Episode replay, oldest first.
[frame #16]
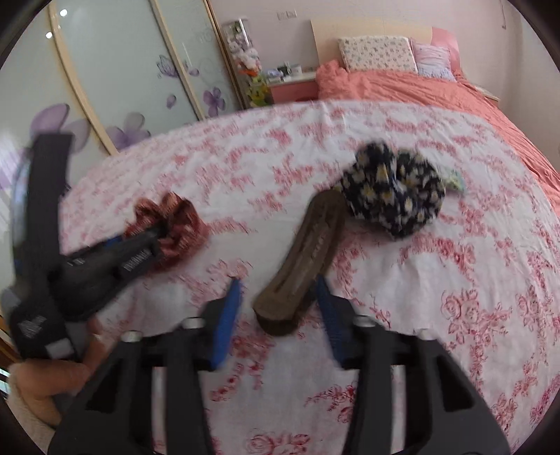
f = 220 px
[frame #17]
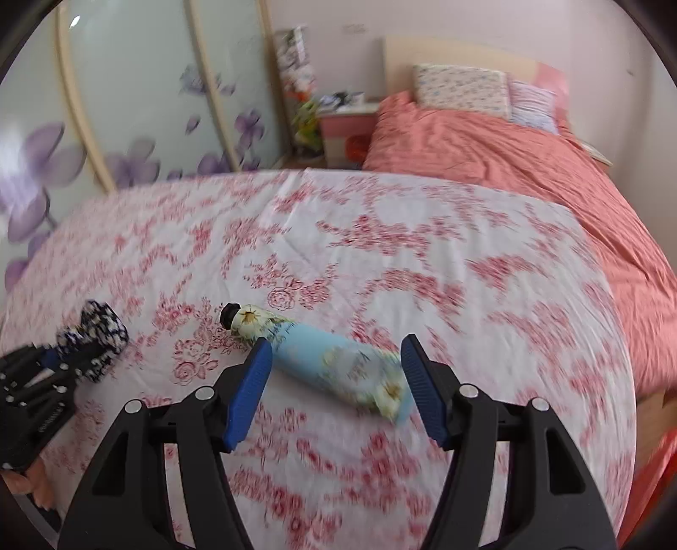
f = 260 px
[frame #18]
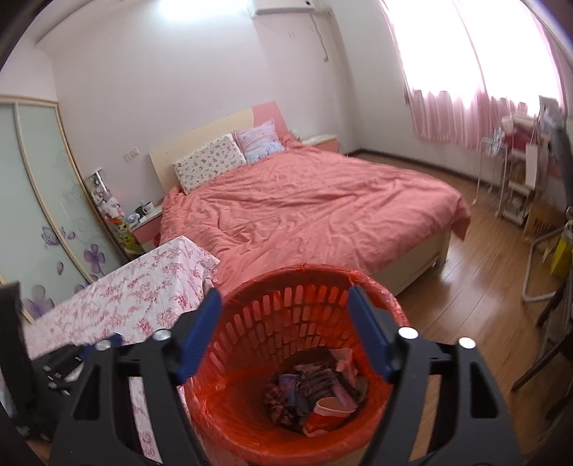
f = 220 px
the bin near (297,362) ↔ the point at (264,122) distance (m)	2.30
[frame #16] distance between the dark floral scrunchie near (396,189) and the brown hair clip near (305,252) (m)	0.07
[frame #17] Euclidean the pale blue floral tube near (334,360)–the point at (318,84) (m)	2.16
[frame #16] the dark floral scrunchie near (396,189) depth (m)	0.11
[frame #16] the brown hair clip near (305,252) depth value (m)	0.14
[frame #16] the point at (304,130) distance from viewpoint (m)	0.26
